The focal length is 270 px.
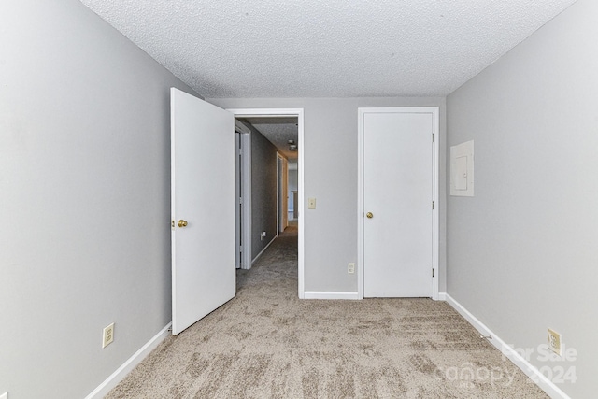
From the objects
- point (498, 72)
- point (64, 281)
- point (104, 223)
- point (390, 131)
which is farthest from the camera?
point (390, 131)

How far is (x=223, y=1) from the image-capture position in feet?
4.44

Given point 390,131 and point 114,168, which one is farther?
point 390,131

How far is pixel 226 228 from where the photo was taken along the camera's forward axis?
2.71m

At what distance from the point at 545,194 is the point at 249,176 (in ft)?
10.7

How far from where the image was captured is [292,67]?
2.10 meters

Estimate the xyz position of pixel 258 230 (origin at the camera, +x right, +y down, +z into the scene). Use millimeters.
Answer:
(-699, 531, 4688)

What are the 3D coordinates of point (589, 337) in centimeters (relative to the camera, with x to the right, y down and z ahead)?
(139, 66, 130)

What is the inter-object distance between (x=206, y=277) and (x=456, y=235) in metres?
2.36

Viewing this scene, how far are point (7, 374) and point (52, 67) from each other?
4.28 ft

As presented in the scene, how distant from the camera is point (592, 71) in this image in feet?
4.18

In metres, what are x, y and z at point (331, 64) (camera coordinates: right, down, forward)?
(0.24, -1.01, 2.05)

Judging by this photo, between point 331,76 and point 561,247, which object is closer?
point 561,247

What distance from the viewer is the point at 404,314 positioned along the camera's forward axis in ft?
8.13

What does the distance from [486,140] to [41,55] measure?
2.74 meters

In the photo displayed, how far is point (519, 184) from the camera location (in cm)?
176

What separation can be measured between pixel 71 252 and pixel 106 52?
3.68ft

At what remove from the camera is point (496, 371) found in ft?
5.60

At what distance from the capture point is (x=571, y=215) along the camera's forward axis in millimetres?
1383

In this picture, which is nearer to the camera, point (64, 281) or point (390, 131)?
point (64, 281)

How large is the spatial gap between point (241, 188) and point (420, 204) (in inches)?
95.8

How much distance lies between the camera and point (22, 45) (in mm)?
1117

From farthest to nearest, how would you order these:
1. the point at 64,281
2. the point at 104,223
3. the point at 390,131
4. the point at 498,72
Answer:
the point at 390,131 > the point at 498,72 > the point at 104,223 > the point at 64,281
